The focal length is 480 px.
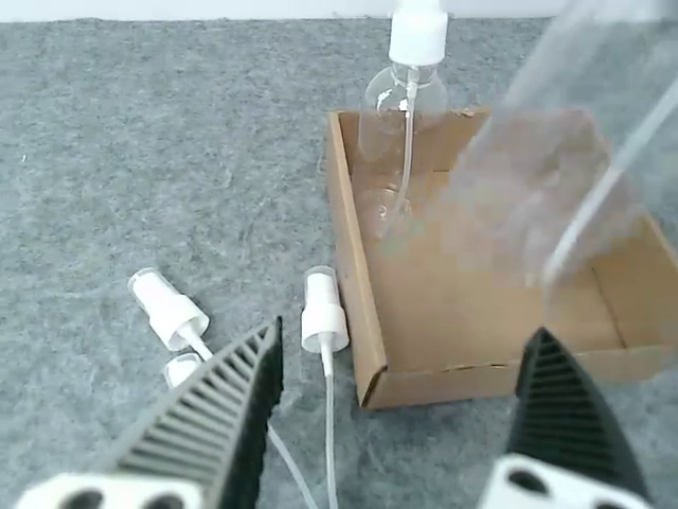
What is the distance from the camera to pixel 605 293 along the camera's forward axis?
0.287 m

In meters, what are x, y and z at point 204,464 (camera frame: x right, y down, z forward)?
(-0.022, 0.034, 0.078)

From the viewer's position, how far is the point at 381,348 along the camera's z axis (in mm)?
199

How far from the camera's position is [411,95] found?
23.1 cm

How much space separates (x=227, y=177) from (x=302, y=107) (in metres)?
0.098

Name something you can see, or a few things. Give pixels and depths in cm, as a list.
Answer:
- capped bottle (408, 105): 23.7 cm
- grey carpet (160, 160): 33.6 cm

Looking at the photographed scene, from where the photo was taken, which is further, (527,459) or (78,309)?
(78,309)

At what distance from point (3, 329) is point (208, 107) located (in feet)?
0.694

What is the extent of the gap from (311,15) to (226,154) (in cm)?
21.3

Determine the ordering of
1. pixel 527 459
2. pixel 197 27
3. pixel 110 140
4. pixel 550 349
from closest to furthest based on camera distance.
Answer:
pixel 527 459, pixel 550 349, pixel 110 140, pixel 197 27

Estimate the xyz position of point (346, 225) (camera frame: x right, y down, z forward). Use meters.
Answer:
(0.004, -0.018, 0.249)

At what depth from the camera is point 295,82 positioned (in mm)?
405

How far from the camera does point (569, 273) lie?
0.296 m

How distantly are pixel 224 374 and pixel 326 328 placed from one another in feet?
0.449

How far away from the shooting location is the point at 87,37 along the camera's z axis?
16.31 inches

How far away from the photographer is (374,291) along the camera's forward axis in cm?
28.6

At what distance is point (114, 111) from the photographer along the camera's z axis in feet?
1.190

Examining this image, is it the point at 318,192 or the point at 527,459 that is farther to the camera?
the point at 318,192
